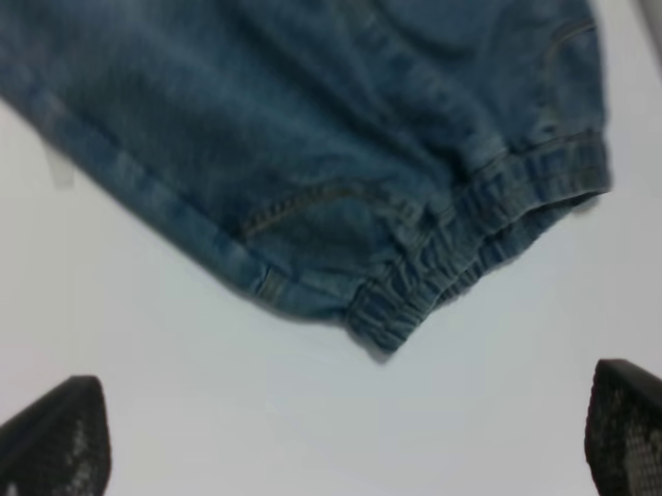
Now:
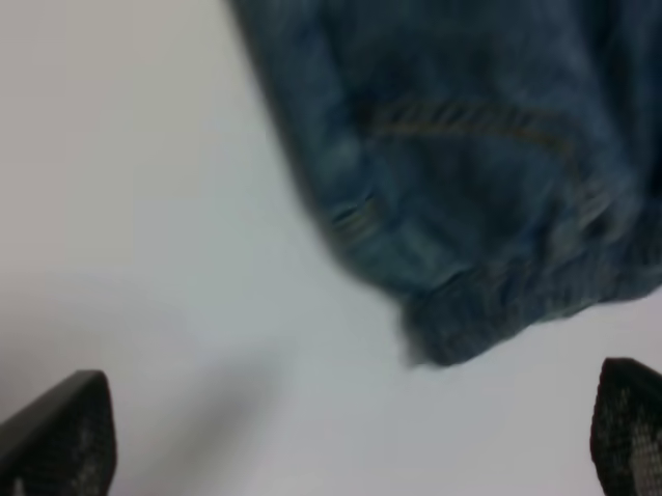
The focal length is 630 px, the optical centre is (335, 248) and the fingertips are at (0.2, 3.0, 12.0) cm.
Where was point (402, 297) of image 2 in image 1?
[335, 319]
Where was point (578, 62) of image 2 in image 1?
[334, 146]
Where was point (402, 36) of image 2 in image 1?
[226, 185]
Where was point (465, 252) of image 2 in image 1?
[354, 273]
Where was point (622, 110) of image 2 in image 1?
[395, 151]
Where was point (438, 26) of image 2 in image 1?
[239, 172]
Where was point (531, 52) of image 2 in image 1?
[291, 160]
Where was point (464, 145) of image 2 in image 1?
[299, 217]
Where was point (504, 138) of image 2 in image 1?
[317, 203]
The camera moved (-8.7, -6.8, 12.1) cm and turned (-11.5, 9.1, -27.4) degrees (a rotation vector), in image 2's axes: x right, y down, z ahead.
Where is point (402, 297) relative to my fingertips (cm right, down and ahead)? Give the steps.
Same point in image 1: (335, 319)
Lens distortion: small
Without the rotation = (335, 319) rotated by (11.5, -9.1, 27.4) degrees = (234, 165)
Disparity in x = 234 − 402 = -168 px
Pixels from centre = 234 − 335 = -101 px
Depth = (focal length × move right − pixels from centre × move ahead) / disparity = (630 × (-8.7) − (-101) × 12.1) / (-168) = (-5481 − (-1222.1)) / (-168) = -4258.9 / (-168) = 25.4 cm
Right of the camera = (x − centre x) × depth / focal length = (402 − 335) × 25.4 / 630 = 2.7 cm
Down from the camera = (y − centre y) × depth / focal length = (297 − 248) × 25.4 / 630 = 2.0 cm
From the fingertips = (right, down, depth) − fingertips = (2.7, 2.0, 25.4) − (0.2, 3.0, 12.0) = (2.5, -1.0, 13.4) cm
Is that point where the fingertips would close? no
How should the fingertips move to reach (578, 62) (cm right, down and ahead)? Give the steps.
Same point in image 1: (334, 146)
Lens distortion: small
Without the rotation = (334, 146) rotated by (11.5, -9.1, 27.4) degrees = (315, 1)
Disparity in x = 315 − 578 = -263 px
Pixels from centre = 315 − 335 = -20 px
Depth = (focal length × move right − pixels from centre × move ahead) / disparity = (630 × (-8.7) − (-20) × 12.1) / (-263) = (-5481 − (-242)) / (-263) = -5239 / (-263) = 19.9 cm
Right of the camera = (x − centre x) × depth / focal length = (578 − 335) × 19.9 / 630 = 7.7 cm
Down from the camera = (y − centre y) × depth / focal length = (62 − 248) × 19.9 / 630 = -5.9 cm
From the fingertips = (right, down, depth) − fingertips = (7.7, -5.9, 19.9) − (0.2, 3.0, 12.0) = (7.5, -8.9, 7.9) cm
Is that point where the fingertips would close? no
